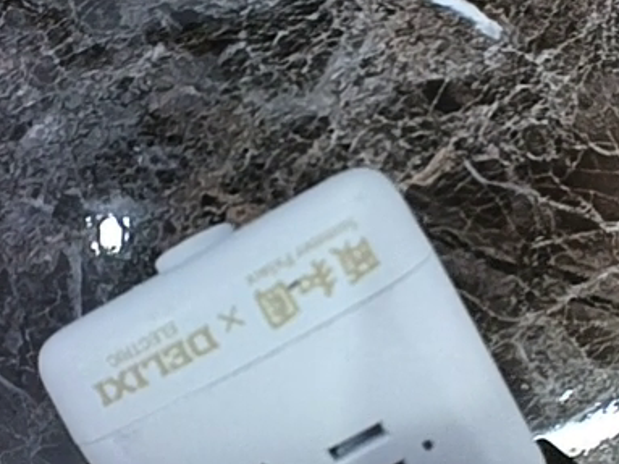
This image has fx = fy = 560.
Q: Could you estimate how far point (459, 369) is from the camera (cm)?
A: 7 centimetres
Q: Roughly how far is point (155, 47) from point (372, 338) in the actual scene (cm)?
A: 9 centimetres
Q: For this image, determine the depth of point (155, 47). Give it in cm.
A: 12 centimetres
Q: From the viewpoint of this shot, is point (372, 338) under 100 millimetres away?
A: Yes
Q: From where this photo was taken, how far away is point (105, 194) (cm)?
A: 12 centimetres
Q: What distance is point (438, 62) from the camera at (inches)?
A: 5 inches
